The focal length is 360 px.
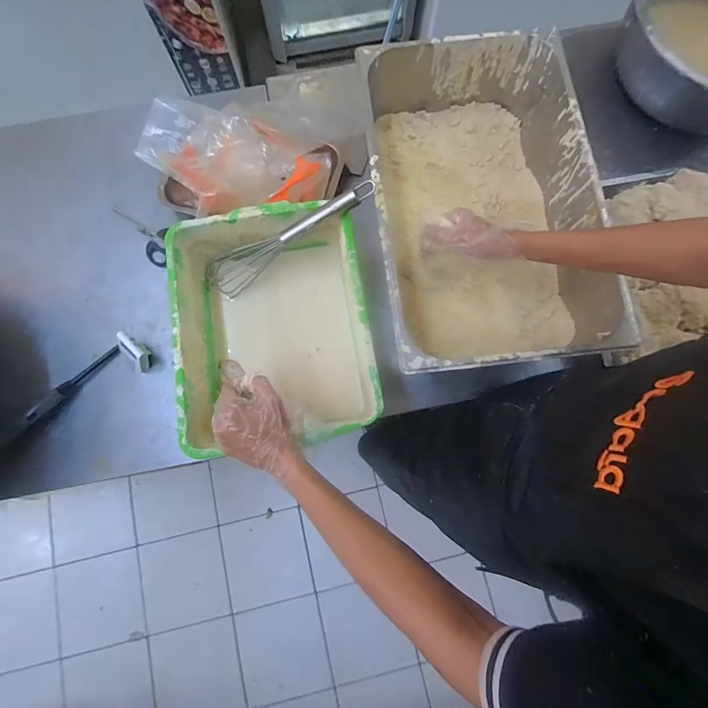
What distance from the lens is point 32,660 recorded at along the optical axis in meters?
1.130

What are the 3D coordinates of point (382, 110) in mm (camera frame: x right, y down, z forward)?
(53, -451, 675)

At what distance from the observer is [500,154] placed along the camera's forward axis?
2.139ft

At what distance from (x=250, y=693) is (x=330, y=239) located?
1.381 metres

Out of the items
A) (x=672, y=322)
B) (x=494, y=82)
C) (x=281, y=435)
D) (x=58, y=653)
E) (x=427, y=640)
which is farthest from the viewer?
(x=58, y=653)

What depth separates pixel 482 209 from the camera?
0.637 meters

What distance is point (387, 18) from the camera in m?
1.266

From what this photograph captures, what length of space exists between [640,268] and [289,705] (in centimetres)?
146.6

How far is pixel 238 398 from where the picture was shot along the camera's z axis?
0.441m

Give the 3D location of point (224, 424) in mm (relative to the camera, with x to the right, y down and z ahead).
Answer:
(-153, 83, 429)

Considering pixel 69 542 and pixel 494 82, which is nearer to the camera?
pixel 494 82

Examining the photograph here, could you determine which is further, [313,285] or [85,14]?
[85,14]

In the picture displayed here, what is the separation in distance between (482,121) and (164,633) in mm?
1648

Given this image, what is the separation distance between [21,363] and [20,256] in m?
0.196

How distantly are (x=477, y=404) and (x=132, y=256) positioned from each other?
639 mm

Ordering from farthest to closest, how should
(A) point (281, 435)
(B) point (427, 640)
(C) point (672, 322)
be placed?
(C) point (672, 322)
(A) point (281, 435)
(B) point (427, 640)

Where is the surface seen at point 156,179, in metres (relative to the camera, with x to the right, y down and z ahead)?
(-0.351, -0.310, 0.648)

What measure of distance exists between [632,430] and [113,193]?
0.834m

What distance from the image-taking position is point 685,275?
40.8cm

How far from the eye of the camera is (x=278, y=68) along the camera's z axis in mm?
1331

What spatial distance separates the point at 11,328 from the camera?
2.052 ft

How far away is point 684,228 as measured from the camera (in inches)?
15.47
